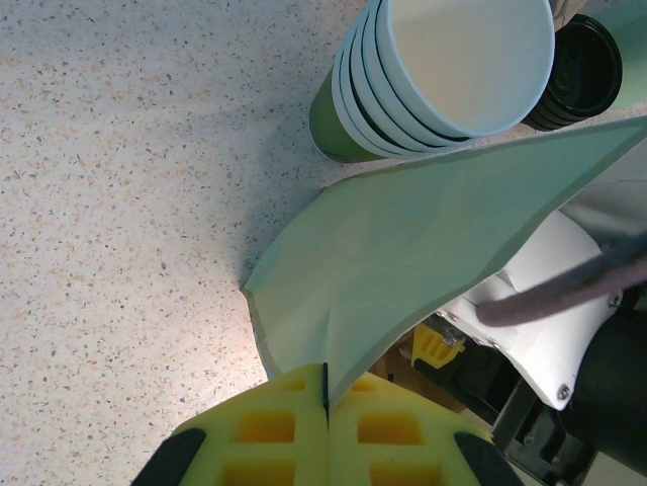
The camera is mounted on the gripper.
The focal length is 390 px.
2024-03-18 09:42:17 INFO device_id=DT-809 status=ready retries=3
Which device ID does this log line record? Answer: DT-809
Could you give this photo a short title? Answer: Robot gripper at a speckled counter
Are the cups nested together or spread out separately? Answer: Nested together
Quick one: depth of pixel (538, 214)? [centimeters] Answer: approximately 8.9 centimetres
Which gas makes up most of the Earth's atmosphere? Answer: Nitrogen
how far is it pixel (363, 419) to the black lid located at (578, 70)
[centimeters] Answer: approximately 41.1 centimetres
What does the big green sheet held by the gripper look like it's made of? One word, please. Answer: Paper
